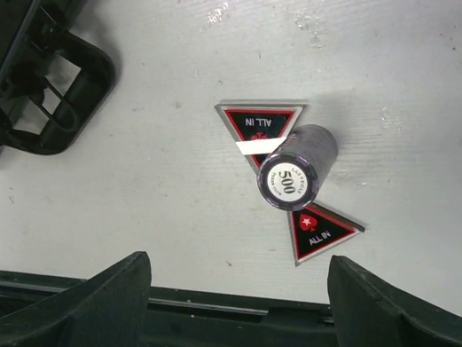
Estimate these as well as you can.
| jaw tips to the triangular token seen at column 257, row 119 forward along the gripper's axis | 16 centimeters |
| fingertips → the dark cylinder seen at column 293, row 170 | 10 centimeters |
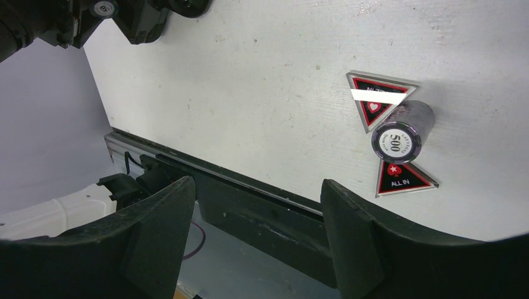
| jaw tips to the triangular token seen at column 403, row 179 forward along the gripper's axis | 8 centimeters |
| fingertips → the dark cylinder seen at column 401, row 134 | 14 centimeters |
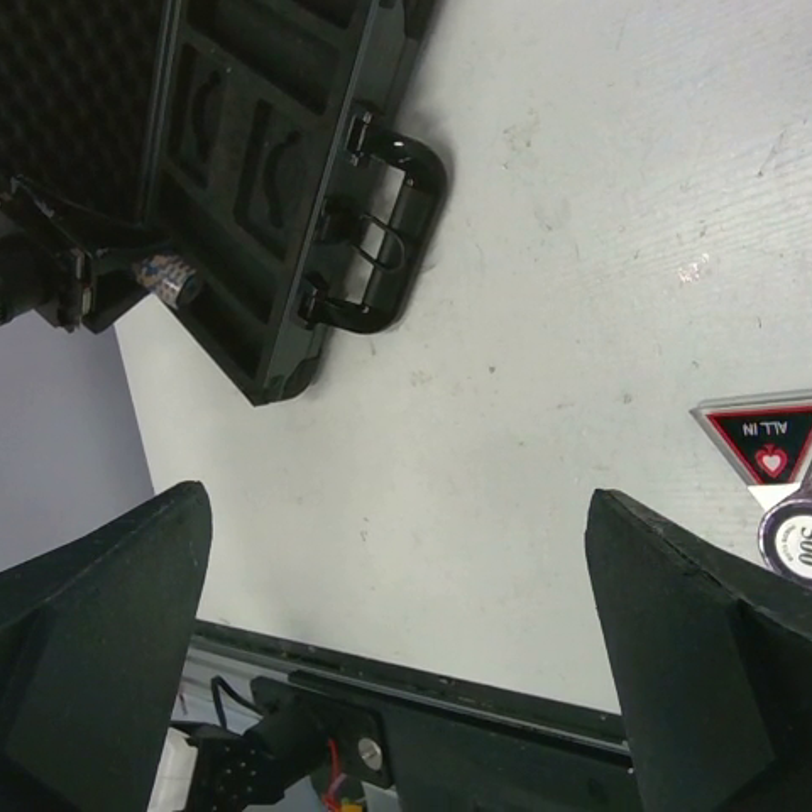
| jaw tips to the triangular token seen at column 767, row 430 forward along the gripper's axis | 13 centimeters |
